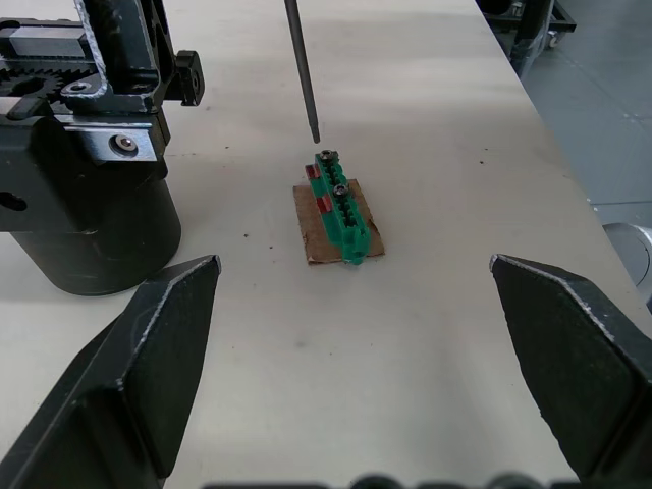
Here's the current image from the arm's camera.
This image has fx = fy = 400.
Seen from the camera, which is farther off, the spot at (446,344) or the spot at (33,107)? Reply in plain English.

Probably the spot at (446,344).

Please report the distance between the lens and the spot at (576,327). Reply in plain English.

The spot at (576,327) sits about 2.8 in away.

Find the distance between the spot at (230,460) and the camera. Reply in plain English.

I'd say 3.9 in.

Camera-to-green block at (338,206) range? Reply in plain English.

It's about 5.5 in away.

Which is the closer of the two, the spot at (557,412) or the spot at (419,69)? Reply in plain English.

The spot at (557,412) sits closer.

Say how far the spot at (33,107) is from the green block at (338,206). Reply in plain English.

Estimated: 3.5 in.

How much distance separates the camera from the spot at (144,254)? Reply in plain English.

Somewhere near 5.0 in.

